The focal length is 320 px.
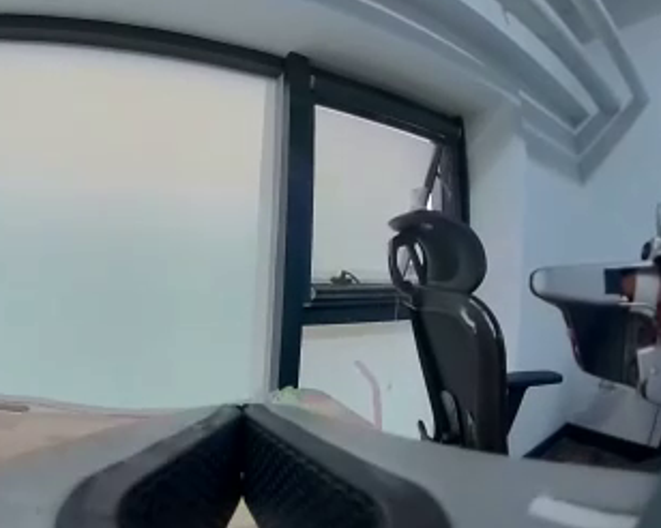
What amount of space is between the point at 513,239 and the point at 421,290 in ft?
3.034

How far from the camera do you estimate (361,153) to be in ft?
4.488

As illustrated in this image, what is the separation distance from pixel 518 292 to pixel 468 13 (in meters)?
1.110

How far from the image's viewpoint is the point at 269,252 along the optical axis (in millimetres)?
1071

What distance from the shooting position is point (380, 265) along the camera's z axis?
4.783ft

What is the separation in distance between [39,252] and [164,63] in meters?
0.729

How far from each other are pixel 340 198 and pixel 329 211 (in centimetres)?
7.8

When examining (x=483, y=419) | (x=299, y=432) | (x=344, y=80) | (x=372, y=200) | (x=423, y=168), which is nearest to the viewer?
(x=299, y=432)

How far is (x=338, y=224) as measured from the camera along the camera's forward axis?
1307mm

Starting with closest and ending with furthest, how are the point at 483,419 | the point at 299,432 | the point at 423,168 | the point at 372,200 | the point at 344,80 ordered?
the point at 299,432
the point at 483,419
the point at 344,80
the point at 372,200
the point at 423,168

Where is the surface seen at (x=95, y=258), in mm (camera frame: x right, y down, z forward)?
(-660, -12, 762)

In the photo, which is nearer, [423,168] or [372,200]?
[372,200]

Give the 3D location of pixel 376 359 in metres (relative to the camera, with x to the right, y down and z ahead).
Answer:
(0.188, 0.375, 1.285)

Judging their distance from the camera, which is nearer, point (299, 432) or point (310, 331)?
point (299, 432)

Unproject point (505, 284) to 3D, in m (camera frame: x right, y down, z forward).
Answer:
(0.742, 0.087, 1.362)

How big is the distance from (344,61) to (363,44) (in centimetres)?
11.8

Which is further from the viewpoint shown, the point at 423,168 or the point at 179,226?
the point at 423,168

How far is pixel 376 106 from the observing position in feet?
4.110

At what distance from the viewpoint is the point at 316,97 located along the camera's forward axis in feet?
3.633

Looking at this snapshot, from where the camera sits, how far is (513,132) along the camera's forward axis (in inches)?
52.90

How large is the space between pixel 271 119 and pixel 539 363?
167.0 centimetres

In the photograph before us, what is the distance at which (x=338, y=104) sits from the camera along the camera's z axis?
1.199 m

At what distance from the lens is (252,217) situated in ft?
3.427
